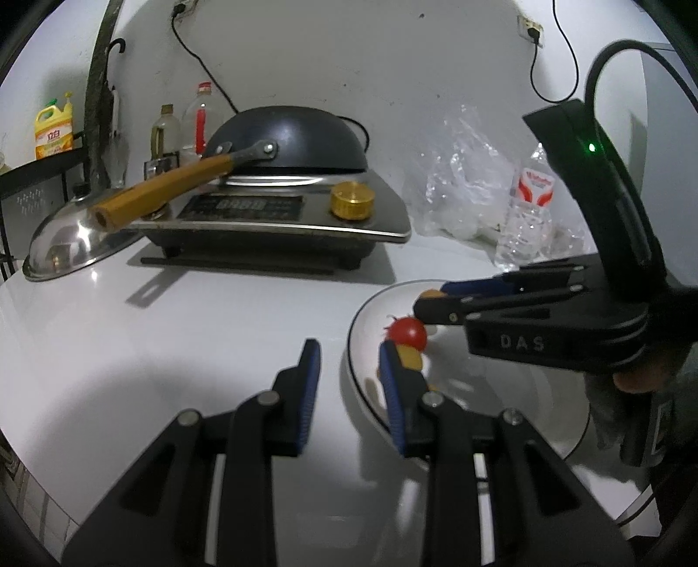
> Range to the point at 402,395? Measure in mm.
Roughly 81 mm.
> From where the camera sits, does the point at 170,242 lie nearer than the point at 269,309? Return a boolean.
False
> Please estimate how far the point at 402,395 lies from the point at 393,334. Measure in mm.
Roughly 88 mm.
